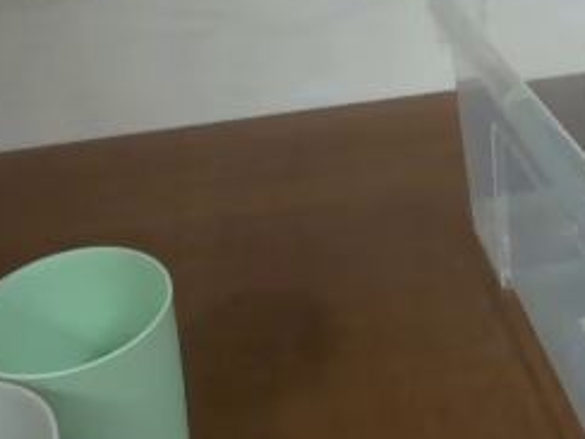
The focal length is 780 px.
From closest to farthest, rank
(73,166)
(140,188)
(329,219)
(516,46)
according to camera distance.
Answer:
1. (516,46)
2. (329,219)
3. (140,188)
4. (73,166)

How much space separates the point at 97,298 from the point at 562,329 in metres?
0.19

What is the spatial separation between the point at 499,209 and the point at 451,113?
233mm

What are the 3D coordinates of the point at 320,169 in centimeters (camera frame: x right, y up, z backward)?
(2.0, 3.5, -53.7)

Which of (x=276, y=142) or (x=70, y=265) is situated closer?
(x=70, y=265)

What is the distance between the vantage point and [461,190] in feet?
1.59

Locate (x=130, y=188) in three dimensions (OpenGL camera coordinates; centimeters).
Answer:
(-11.2, 2.2, -55.2)

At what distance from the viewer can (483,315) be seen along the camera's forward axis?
0.38m

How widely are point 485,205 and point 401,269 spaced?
0.199 feet

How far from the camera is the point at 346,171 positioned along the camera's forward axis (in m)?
0.53

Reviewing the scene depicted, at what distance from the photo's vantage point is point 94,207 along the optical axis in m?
0.53

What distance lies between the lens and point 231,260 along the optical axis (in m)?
0.46

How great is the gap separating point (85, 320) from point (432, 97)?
0.38 metres

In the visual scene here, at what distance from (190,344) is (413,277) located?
12.2 cm

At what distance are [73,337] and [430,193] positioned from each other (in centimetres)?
24.5

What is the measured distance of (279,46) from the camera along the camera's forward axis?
23.82 inches

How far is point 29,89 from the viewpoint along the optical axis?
0.61 meters

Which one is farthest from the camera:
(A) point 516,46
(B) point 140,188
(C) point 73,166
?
(C) point 73,166

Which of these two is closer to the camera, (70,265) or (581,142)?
(70,265)

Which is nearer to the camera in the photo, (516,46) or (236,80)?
(516,46)

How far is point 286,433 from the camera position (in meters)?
0.34

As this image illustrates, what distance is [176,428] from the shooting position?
0.30 meters

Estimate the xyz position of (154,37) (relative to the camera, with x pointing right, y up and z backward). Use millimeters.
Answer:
(-104, 139, -599)
